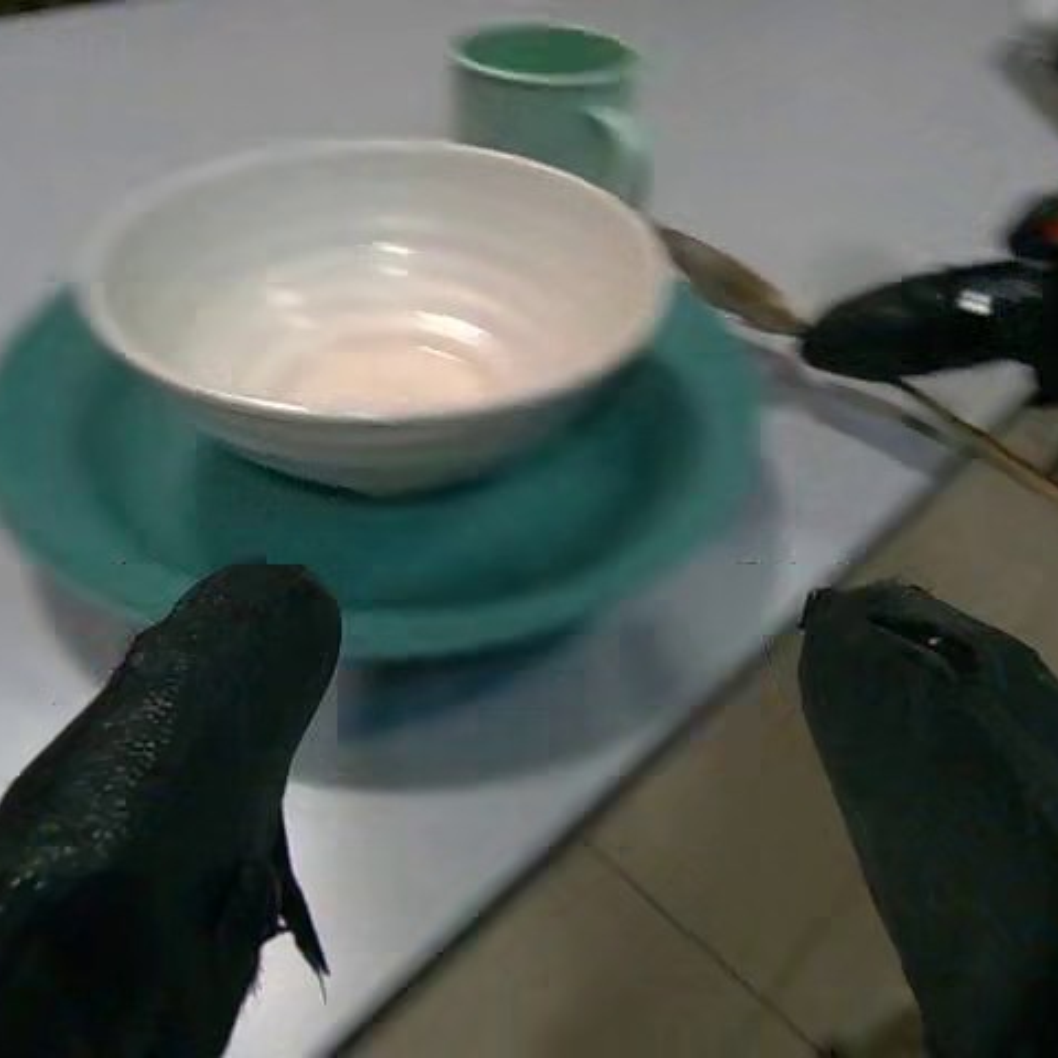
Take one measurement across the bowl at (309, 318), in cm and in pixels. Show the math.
Real span ≈ 14.0 cm
Opposite edges: (87, 318), (662, 318)
Span in the image = 662 - 87 = 575 px
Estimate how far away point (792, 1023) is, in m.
0.815
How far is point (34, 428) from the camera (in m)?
0.241
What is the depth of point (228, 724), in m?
0.070
